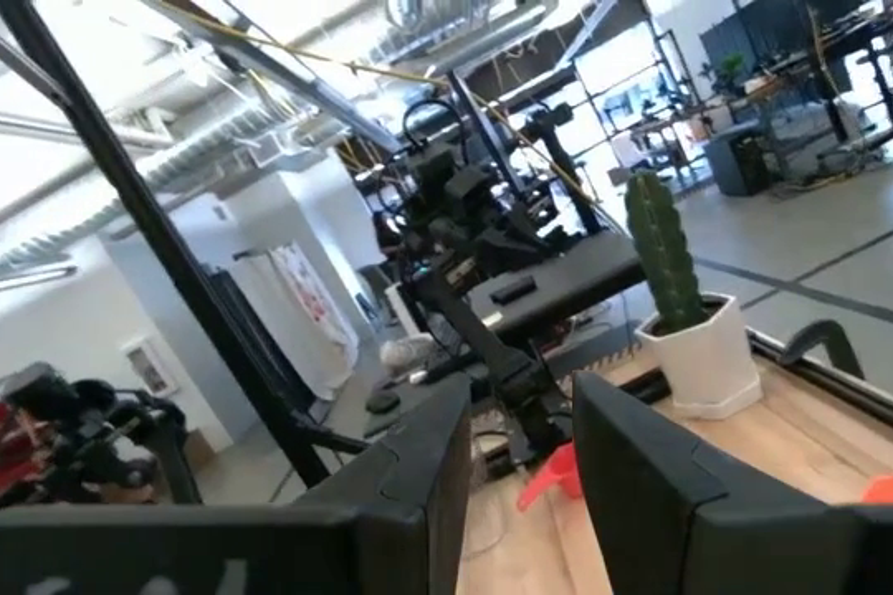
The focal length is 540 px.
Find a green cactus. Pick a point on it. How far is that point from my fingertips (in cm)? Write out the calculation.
Where the fingertips would meet: at (526, 391), depth: about 10.9 cm
Green cactus: at (654, 222), depth: about 75.3 cm
Ahead = object depth - fingertip depth = 75.3 - 10.9 = 64.4 cm
Right of the fingertips: about 24.0 cm
Down from the fingertips: about -12.6 cm
Total distance = sqrt(ahead^2 + right^2 + down^2) = sqrt(64.4^2 + 24.0^2 + (-12.6)^2) = 69.9 cm
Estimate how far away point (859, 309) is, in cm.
236.5
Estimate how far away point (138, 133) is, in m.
4.233
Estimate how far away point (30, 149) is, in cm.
383.2
